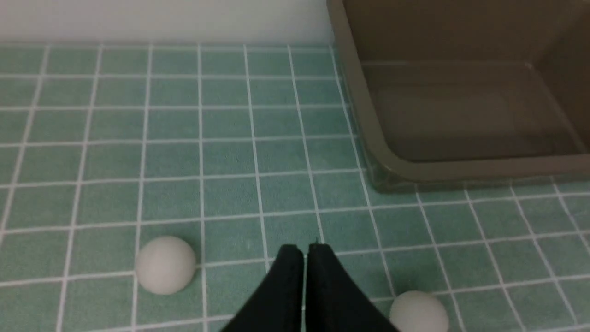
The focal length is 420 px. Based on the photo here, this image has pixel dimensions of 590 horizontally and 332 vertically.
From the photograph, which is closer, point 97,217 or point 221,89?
point 97,217

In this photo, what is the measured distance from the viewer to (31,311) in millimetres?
279

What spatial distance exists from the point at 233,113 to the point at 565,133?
0.375 m

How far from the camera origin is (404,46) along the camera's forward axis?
457 millimetres

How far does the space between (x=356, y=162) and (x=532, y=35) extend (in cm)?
26.8

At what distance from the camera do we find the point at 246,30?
1.545ft

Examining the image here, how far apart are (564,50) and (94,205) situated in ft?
1.703

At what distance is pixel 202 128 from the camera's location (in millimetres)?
395

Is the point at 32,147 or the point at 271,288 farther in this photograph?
the point at 32,147

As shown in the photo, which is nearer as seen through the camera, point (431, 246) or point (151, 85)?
point (431, 246)

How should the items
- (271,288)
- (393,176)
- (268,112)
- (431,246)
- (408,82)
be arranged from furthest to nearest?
(408,82) > (268,112) > (431,246) > (393,176) > (271,288)

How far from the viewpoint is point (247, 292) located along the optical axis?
1.011 ft

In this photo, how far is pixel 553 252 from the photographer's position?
38.8cm

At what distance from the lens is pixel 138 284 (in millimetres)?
300

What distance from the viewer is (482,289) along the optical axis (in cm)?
34.5

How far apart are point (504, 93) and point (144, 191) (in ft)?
1.407

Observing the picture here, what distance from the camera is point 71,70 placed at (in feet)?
1.357

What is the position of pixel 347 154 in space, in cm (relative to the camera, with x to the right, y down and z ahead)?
(4.8, -1.6, 40.0)

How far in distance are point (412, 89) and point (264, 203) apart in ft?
0.808

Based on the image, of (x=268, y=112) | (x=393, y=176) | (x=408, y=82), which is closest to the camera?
(x=393, y=176)

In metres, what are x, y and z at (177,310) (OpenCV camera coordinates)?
(-0.084, 0.098, 0.293)

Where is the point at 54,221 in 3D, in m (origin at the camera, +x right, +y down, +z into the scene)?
(-0.185, 0.038, 0.319)

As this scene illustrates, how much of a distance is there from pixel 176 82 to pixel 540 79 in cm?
43.0
